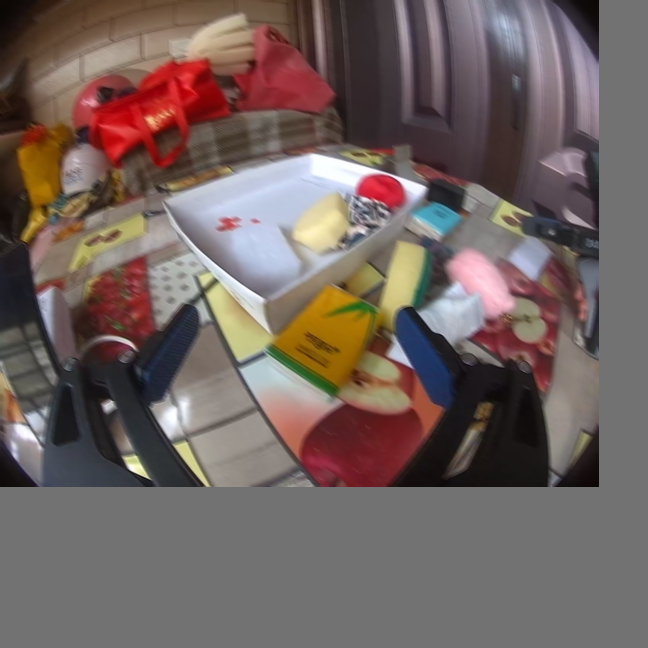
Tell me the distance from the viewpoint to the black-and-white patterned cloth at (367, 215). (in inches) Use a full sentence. The depth at the black-and-white patterned cloth at (367, 215) is 8.9 inches.
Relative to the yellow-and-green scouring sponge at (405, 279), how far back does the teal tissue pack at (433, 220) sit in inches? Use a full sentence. Along the optical axis, the teal tissue pack at (433, 220) is offset behind the yellow-and-green scouring sponge at (405, 279) by 3.9 inches.
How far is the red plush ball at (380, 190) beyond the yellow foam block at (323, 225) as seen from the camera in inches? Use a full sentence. The distance from the camera to the red plush ball at (380, 190) minus the distance to the yellow foam block at (323, 225) comes out to 2.4 inches.
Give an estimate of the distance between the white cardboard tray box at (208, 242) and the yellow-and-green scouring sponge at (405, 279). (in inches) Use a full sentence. Taking depth into account, the white cardboard tray box at (208, 242) and the yellow-and-green scouring sponge at (405, 279) are 8.5 inches apart.
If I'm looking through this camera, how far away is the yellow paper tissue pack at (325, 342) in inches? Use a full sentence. The yellow paper tissue pack at (325, 342) appears at a camera distance of 5.3 inches.
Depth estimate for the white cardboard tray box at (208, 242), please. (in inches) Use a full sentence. The range from the camera to the white cardboard tray box at (208, 242) is 10.4 inches.
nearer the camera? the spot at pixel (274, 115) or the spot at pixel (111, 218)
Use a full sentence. Of the spot at pixel (274, 115) and the spot at pixel (111, 218), nearest the camera position is the spot at pixel (111, 218).
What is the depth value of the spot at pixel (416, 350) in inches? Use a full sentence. Measured from the camera, the spot at pixel (416, 350) is 3.3 inches away.
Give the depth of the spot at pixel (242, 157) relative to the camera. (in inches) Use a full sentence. The depth of the spot at pixel (242, 157) is 25.3 inches.
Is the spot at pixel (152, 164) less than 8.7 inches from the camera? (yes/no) No
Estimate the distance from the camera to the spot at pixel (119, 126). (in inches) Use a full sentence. The depth at the spot at pixel (119, 126) is 16.0 inches.
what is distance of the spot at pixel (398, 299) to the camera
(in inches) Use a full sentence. The spot at pixel (398, 299) is at a depth of 5.9 inches.
